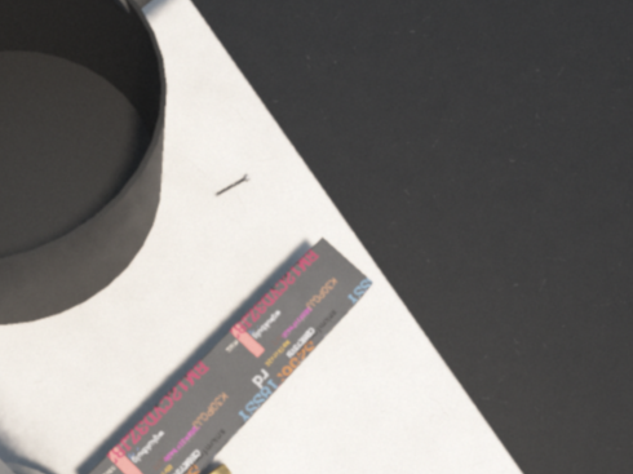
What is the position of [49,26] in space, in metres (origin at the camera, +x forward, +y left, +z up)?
(0.522, 0.172, 0.136)

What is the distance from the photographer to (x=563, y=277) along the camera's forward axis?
50.12 inches

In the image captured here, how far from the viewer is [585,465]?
3.847ft

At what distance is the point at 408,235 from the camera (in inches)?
49.33

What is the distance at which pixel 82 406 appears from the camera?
0.48m

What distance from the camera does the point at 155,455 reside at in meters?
0.44

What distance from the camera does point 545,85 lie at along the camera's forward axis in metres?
1.40

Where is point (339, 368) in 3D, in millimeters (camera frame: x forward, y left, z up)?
(513, -14, -82)

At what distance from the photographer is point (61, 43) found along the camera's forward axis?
53.6 cm

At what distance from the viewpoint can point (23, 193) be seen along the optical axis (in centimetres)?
51.4

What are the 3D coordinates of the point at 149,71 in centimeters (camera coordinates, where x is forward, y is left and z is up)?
(47.7, 9.8, 9.7)

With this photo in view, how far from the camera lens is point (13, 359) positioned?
0.48m
